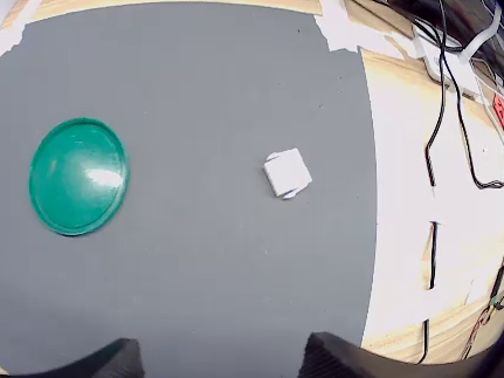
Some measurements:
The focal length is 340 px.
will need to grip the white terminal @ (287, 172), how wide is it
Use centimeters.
Roughly 2.6 cm
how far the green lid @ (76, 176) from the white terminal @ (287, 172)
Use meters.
Roughly 0.146 m
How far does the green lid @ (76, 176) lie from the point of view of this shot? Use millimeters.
Roughly 219 mm
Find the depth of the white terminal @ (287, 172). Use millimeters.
Roughly 212 mm
